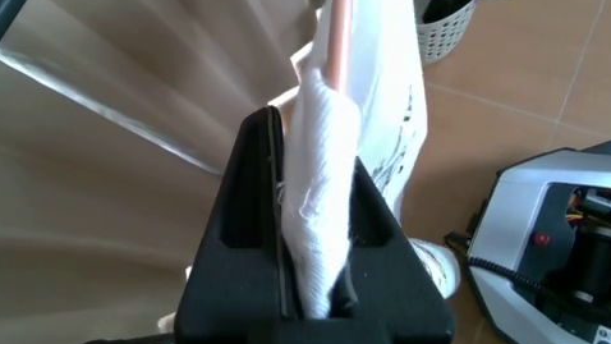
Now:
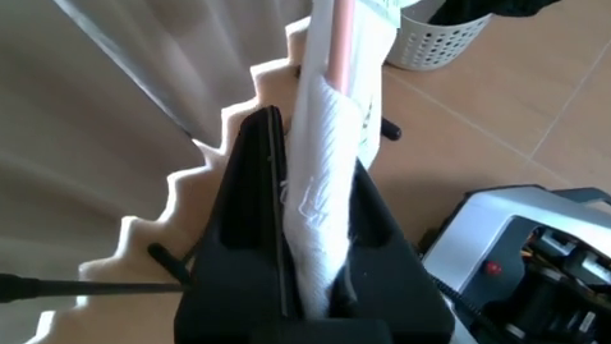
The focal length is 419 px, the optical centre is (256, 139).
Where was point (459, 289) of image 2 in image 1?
[513, 266]
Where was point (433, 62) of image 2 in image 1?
[436, 54]
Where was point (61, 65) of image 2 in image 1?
[102, 153]
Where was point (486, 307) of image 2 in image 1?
[547, 278]
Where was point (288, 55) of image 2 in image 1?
[298, 82]
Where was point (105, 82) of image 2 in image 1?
[141, 156]
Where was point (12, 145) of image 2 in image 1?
[77, 229]
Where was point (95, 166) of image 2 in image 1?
[149, 230]
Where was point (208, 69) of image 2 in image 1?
[228, 118]
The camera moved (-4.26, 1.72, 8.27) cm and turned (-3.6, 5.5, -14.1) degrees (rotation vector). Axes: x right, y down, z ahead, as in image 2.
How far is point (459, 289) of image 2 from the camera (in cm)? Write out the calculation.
Match in image 1: (513, 266)
Lens distortion: small
With the camera's turn undone = (513, 266) rotated by (3.6, -5.5, 14.1) degrees = (424, 282)
Shift in x = 424 − 459 = -35 px
Pixels from centre = 424 − 256 = 168 px
Depth = (focal length × move right − pixels from centre × move ahead) ÷ shift = (419 × (-4.26) − 168 × 8.27) ÷ (-35) = (-1784.94 − 1389.36) ÷ (-35) = -3174.3 ÷ (-35) = 90.7 cm
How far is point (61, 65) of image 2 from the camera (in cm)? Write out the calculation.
Match in image 1: (102, 153)
Lens distortion: small
With the camera's turn undone = (102, 153) rotated by (3.6, -5.5, 14.1) degrees = (59, 82)
Shift in y = 82 − 65 = 17 px
Pixels from centre = 82 − 139 = -57 px
Depth = (focal length × move down − pixels from centre × move ahead) ÷ shift = (419 × 1.72 − (-57) × 8.27) ÷ 17 = (720.68 − (-471.39)) ÷ 17 = 1192.07 ÷ 17 = 70.1 cm
